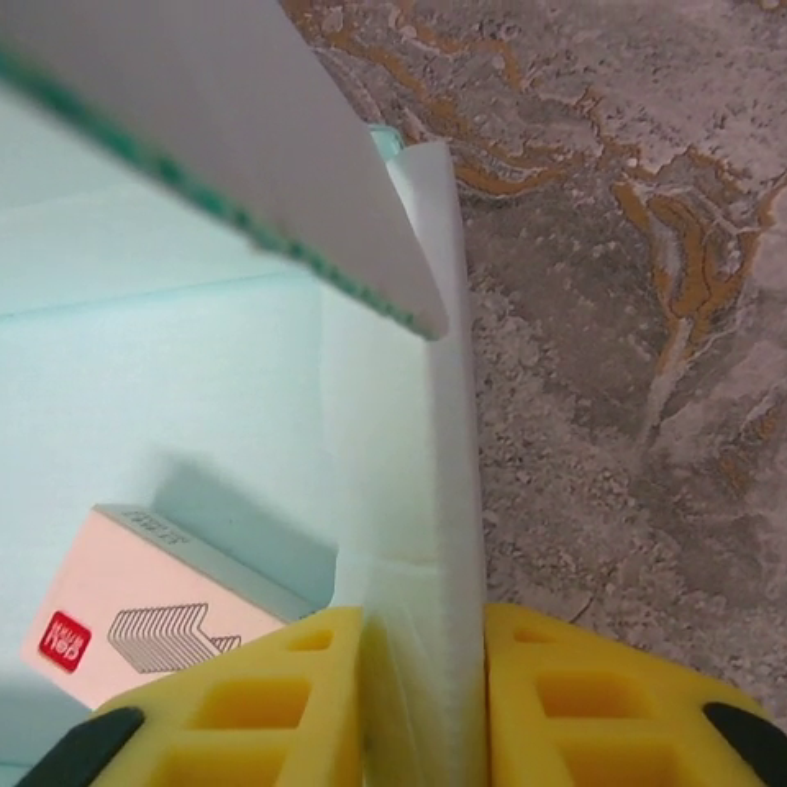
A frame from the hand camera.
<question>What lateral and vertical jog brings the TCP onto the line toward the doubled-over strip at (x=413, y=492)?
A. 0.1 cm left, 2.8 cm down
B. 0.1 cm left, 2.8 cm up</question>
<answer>B</answer>
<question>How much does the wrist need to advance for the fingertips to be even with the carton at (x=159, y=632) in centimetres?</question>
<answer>1.2 cm.</answer>
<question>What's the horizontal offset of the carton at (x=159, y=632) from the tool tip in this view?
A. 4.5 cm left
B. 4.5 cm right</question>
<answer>A</answer>
